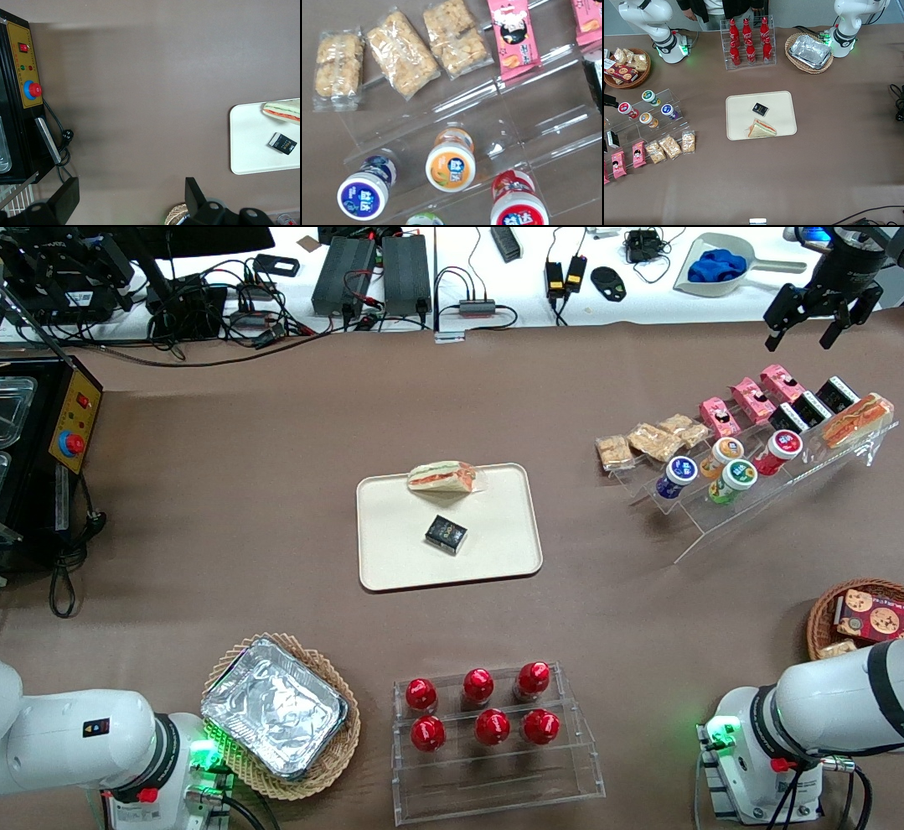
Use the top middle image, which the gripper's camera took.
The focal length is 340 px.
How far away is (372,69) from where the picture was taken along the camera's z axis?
0.52 metres

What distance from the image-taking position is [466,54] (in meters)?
0.45

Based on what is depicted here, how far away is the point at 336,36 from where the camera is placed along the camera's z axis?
50.7 cm

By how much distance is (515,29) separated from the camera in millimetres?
435

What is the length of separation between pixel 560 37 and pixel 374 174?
1.050 feet

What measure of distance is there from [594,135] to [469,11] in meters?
0.24

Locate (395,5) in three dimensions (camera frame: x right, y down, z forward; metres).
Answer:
(-0.080, -0.152, 0.505)

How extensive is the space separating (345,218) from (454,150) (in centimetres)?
32.2

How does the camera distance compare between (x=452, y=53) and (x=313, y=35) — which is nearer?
(x=452, y=53)

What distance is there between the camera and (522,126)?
525 mm

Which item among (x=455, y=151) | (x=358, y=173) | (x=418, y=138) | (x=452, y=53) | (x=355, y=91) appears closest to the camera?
(x=455, y=151)

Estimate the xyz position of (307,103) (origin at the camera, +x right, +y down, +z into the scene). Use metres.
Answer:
(-0.226, -0.013, 0.547)

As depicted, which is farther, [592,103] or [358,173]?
[592,103]

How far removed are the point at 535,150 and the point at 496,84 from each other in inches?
4.80

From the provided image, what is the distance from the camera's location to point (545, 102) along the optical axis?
516 mm

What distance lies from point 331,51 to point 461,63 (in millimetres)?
188

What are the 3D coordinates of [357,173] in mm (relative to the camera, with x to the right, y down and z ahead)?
(-109, 71, 391)

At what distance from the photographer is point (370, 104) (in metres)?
0.54

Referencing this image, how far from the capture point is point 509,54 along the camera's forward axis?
443mm

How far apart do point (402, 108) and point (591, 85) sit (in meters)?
0.28

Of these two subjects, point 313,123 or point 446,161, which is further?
point 313,123

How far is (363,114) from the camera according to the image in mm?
540

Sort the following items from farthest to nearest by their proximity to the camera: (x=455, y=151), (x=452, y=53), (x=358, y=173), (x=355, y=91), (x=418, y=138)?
(x=418, y=138) → (x=355, y=91) → (x=452, y=53) → (x=358, y=173) → (x=455, y=151)
